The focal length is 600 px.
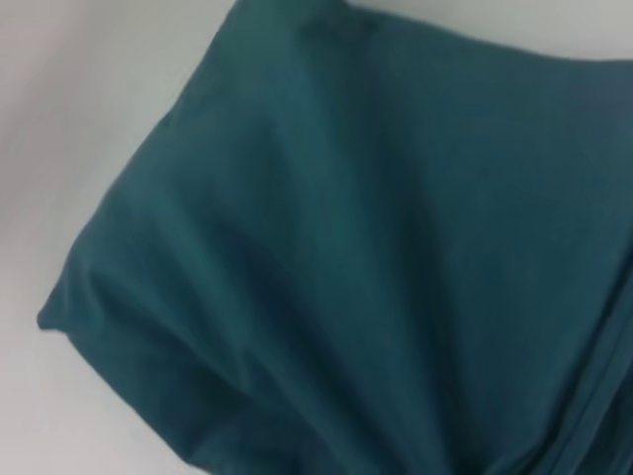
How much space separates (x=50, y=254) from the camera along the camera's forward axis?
1.132 feet

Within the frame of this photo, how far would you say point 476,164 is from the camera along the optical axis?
27.9 centimetres

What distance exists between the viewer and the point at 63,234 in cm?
34.8

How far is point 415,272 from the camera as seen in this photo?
0.889 feet

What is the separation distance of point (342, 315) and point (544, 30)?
16.9cm

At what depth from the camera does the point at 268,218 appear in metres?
0.290

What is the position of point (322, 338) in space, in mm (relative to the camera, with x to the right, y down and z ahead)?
(0, 45, 271)

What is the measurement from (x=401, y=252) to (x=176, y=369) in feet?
0.399

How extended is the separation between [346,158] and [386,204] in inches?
1.16

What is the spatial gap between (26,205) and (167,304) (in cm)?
14.4

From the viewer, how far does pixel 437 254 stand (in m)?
0.272

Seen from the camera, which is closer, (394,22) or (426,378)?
(426,378)

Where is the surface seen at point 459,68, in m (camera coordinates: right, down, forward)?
(0.068, -0.085, 0.301)

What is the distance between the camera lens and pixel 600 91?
27.2cm

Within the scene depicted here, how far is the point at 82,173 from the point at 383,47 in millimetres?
190

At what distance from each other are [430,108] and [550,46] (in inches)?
2.45

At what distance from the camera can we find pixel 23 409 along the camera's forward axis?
31.7cm

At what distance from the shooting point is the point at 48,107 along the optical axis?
1.268ft

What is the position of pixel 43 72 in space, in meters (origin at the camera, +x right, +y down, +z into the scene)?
(-0.185, -0.110, 0.401)
